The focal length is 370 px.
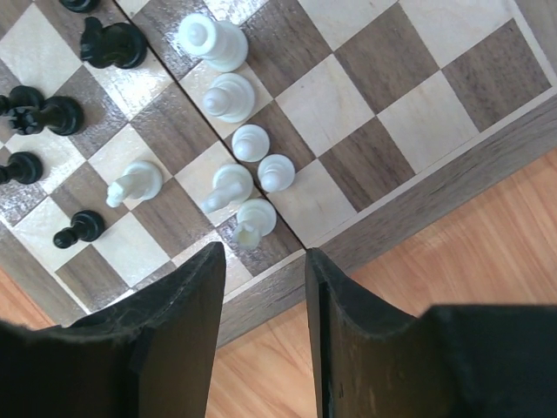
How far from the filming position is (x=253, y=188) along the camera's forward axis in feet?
0.554

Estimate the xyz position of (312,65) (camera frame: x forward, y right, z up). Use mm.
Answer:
(150, 14, 58)

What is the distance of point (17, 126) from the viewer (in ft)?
0.476

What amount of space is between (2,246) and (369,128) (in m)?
0.196

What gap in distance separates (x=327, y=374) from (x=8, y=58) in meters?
0.185

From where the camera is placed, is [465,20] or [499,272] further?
[499,272]

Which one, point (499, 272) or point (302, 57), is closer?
point (302, 57)

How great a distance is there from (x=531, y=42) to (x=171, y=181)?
15.7 cm

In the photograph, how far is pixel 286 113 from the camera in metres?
0.157

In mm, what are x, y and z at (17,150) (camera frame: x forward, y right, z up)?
(177, -125, 28)

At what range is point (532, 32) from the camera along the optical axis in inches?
5.42

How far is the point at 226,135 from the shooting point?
6.39 inches

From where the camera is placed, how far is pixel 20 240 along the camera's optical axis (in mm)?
193

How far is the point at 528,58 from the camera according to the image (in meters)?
0.140

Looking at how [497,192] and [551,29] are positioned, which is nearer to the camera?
[551,29]

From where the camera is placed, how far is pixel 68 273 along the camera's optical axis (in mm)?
196

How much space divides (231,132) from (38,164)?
0.096 metres

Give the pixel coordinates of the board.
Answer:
(470, 149)
